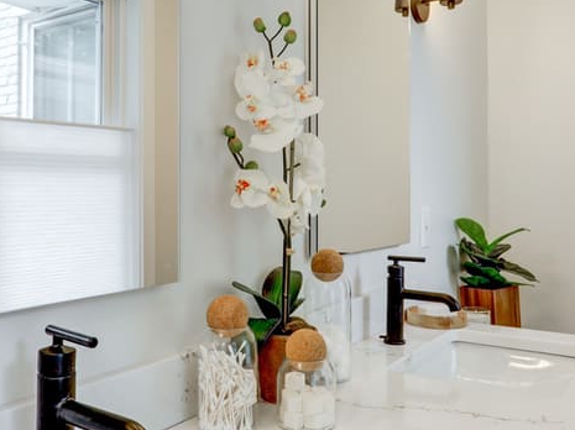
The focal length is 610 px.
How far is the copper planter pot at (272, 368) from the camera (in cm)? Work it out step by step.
Opposite edges: (274, 334), (266, 402)
True size ≈ 11.1 cm
Size in pixels = √((274 - 266)² + (402 - 334)²) = 68 px
Distance = focal length · true size / size in pixels = 610 · 11.1 / 68 = 99.6 cm
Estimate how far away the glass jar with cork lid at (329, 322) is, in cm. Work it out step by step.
Opposite edges: (333, 249), (337, 381)
True size ≈ 25.7 cm
Size in pixels = √((337 - 333)² + (381 - 249)²) = 132 px
Distance = focal length · true size / size in pixels = 610 · 25.7 / 132 = 118.8 cm
